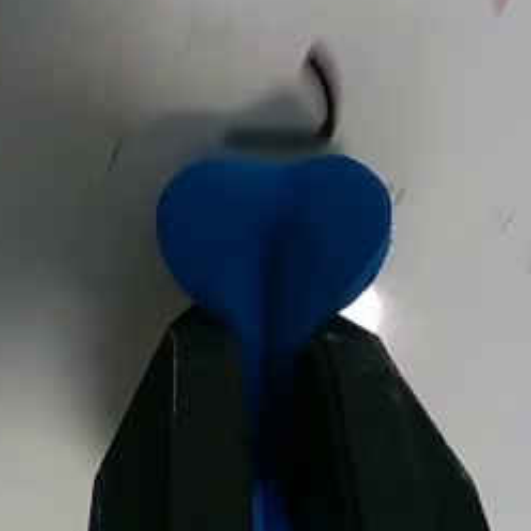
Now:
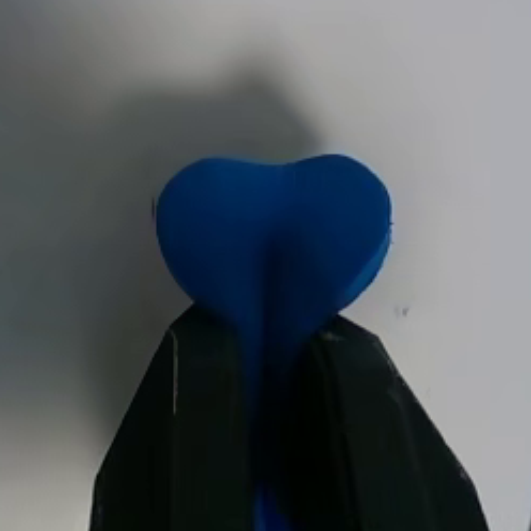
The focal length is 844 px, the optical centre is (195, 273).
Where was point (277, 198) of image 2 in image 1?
moved
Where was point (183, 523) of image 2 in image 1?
on the gripper
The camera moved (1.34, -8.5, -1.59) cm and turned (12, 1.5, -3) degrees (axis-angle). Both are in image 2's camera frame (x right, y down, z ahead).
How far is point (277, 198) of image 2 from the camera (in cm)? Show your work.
In image 1: it moved, so can't triangulate
Estimated depth: about 11.8 cm
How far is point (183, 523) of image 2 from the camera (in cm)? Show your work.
In image 1: it moves with the camera, so can't triangulate
Estimated depth: about 8.2 cm
